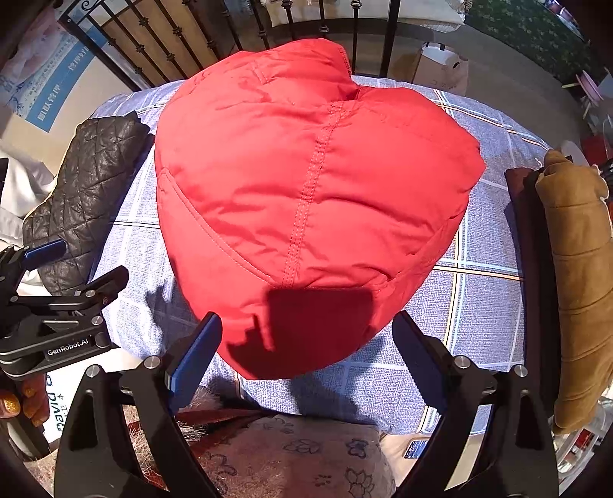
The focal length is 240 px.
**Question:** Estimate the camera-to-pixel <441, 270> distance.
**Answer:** It's about 30.3cm away.

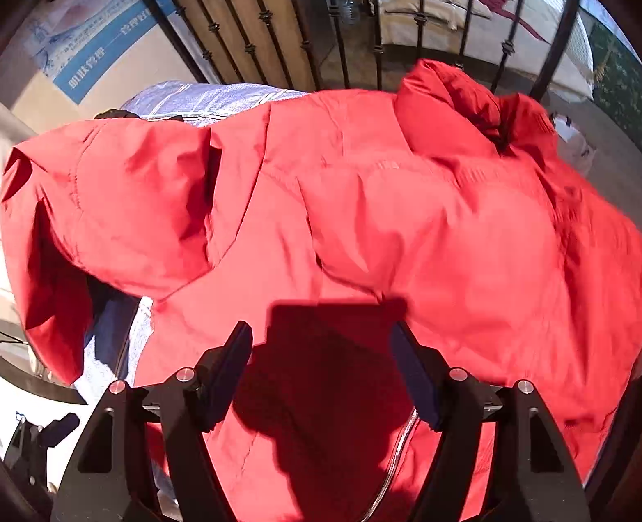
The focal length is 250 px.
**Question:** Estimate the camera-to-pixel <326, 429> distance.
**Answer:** It's about 14.8cm away.

